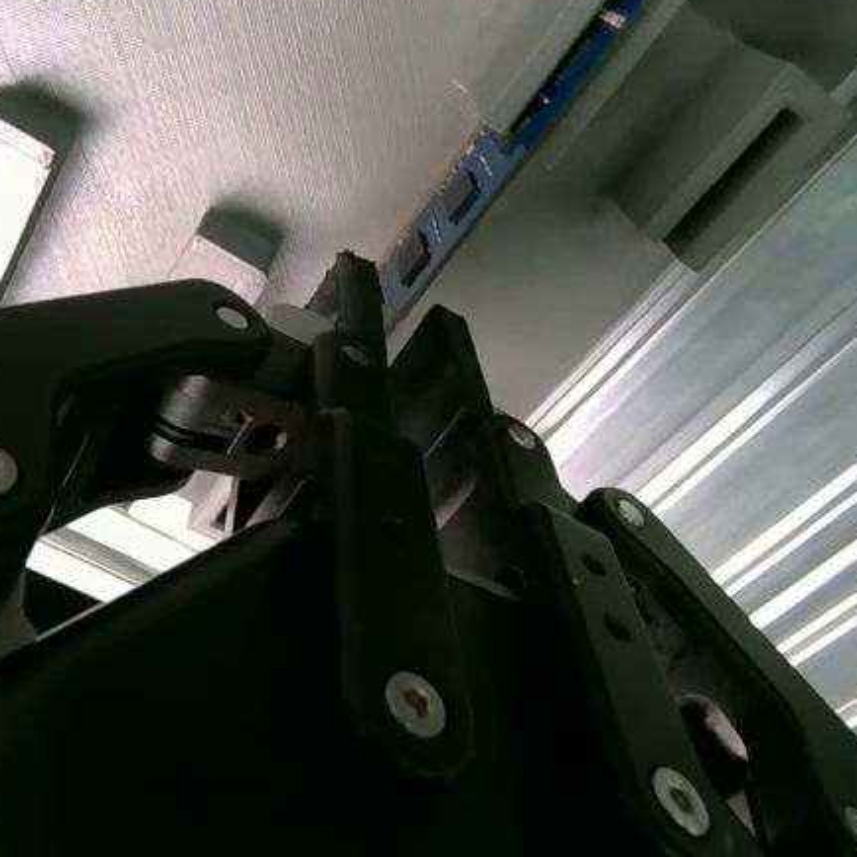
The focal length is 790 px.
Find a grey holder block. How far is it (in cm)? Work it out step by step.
Pixel: (721, 166)
Opposite edges: (680, 115), (781, 201)
Span in pixels = sqrt((781 - 680)^2 + (201 - 115)^2) = 133 px
Real span: about 2.4 cm
Depth = focal length * real span / span in pixels = 790 * 2.4 / 133 = 14.3 cm
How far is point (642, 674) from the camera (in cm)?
8.0
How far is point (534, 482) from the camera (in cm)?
11.8
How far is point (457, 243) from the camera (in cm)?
14.4
